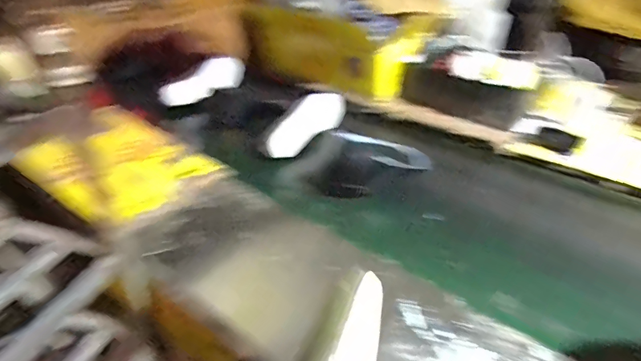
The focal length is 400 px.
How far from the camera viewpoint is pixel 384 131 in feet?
3.360

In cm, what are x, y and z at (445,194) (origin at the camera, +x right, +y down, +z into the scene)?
(24.7, 2.8, 78.2)

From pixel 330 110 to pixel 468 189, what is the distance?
14.58 inches

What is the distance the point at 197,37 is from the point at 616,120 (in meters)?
1.136

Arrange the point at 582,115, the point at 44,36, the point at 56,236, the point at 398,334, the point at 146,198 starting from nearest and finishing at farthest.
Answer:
the point at 398,334 < the point at 56,236 < the point at 146,198 < the point at 44,36 < the point at 582,115

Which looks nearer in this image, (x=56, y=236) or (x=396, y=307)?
(x=396, y=307)

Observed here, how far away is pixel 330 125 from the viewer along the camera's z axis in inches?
38.17

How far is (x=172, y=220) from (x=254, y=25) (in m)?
0.884

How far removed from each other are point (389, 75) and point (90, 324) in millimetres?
842

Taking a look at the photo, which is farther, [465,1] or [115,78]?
[465,1]

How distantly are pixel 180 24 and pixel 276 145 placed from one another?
0.532m

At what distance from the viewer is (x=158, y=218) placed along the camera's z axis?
2.201ft

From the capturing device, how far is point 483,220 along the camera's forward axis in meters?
0.773

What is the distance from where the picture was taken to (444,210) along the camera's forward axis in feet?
2.530

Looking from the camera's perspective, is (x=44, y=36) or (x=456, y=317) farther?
(x=44, y=36)

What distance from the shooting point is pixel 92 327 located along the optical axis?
71.7 cm

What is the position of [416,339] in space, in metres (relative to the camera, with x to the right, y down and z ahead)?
(0.119, 0.195, 0.482)

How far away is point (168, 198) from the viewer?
699 millimetres

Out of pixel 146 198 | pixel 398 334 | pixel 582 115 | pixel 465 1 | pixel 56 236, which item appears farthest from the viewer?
pixel 465 1

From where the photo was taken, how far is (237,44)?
4.566 ft

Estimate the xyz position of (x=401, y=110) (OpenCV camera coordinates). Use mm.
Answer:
(209, -176, 1033)

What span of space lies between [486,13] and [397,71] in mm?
922

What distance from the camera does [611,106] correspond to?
35.51 inches
